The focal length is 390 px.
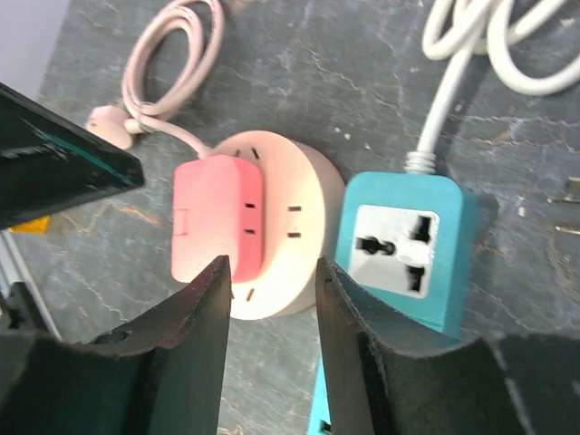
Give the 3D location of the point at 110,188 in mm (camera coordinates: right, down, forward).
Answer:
(-73, -11, 155)

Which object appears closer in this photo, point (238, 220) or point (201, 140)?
point (238, 220)

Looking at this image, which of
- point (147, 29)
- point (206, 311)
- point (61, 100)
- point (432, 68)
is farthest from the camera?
point (61, 100)

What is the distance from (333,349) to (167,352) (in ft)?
0.17

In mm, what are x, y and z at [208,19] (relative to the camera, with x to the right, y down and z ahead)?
(-59, -144, 282)

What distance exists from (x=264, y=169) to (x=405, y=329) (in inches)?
5.32

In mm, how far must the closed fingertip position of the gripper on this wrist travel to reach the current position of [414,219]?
58

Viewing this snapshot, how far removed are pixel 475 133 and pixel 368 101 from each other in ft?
0.18

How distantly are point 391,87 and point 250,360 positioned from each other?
171mm

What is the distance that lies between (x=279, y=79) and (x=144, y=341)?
0.660 feet

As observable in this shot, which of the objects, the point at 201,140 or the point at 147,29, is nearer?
the point at 201,140

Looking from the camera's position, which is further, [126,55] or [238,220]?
[126,55]

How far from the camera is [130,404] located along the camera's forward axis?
0.05 m

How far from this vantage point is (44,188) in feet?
0.46

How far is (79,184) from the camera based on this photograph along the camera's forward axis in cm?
14.7

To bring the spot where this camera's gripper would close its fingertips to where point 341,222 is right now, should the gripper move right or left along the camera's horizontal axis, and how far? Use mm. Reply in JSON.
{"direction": "right", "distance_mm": 29}

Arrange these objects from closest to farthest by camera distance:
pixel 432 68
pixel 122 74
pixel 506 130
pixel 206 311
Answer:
pixel 206 311, pixel 506 130, pixel 432 68, pixel 122 74

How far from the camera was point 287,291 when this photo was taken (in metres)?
0.19

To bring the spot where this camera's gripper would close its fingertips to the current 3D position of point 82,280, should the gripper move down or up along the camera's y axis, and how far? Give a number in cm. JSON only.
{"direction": "down", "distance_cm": 4.1}

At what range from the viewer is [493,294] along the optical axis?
0.538 ft

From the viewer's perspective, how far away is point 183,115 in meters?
0.29

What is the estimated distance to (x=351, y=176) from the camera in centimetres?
20.6

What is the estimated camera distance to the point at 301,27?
0.23 meters

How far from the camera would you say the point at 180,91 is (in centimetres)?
26.5

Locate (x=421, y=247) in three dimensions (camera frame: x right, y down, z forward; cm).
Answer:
(5.1, 1.2, 15.2)

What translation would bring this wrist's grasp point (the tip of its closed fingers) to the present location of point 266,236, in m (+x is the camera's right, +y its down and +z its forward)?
(-0.005, -0.008, 0.047)

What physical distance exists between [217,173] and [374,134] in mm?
81
